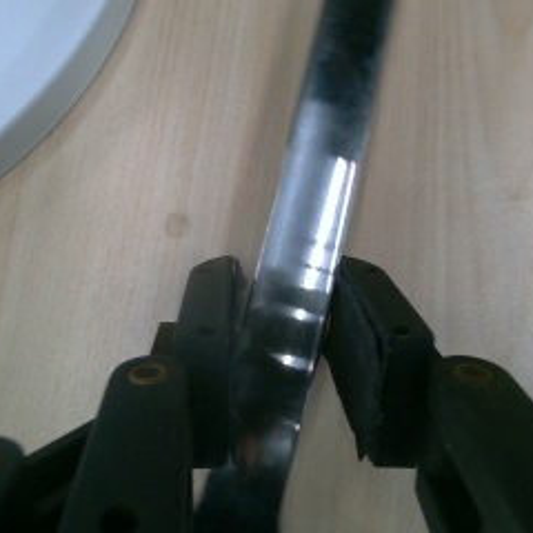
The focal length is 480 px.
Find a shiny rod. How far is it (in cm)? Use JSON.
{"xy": [323, 189], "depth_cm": 9.0}
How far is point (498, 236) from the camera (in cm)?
11.9
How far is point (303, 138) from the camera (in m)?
0.091
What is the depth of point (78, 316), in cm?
11.4
